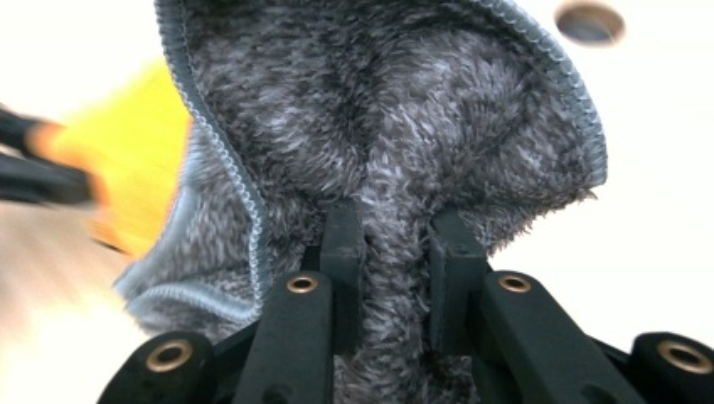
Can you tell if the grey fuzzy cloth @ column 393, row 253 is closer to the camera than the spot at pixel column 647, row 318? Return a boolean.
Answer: True
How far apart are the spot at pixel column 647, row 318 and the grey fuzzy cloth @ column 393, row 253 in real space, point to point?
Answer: I get 18.7 cm.
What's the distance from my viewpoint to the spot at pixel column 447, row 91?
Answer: 8.5 cm from the camera.
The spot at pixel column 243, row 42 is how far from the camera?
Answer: About 8.6 cm from the camera.
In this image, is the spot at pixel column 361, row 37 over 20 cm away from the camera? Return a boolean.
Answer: False
